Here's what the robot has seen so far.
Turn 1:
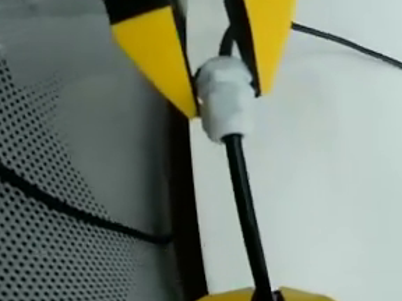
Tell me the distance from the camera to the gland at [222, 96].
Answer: Estimated at 0.102 m.
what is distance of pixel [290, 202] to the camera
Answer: The depth is 0.200 m.
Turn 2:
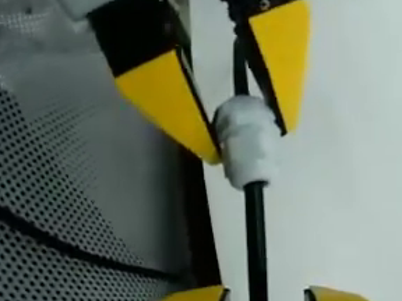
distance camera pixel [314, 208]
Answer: Estimated at 0.200 m.
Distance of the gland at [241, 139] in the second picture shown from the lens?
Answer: 0.100 m from the camera.
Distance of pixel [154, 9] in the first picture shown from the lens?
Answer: I'd say 0.088 m.
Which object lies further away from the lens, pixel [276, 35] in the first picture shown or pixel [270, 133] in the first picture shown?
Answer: My answer is pixel [270, 133] in the first picture shown.
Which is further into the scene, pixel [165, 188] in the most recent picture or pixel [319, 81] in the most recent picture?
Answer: Pixel [319, 81] in the most recent picture, by depth.
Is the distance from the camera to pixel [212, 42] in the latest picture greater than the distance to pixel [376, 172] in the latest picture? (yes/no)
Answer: yes
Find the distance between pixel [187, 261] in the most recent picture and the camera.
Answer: Somewhere near 0.200 m.
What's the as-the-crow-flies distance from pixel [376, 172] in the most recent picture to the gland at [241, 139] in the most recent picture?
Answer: Around 0.170 m.
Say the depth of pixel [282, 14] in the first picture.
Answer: The camera is 0.094 m from pixel [282, 14] in the first picture.
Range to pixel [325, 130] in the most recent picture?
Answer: The camera is 0.231 m from pixel [325, 130] in the most recent picture.
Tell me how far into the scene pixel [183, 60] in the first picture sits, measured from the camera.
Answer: Its depth is about 0.100 m.
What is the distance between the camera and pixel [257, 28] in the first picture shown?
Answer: Around 0.097 m.
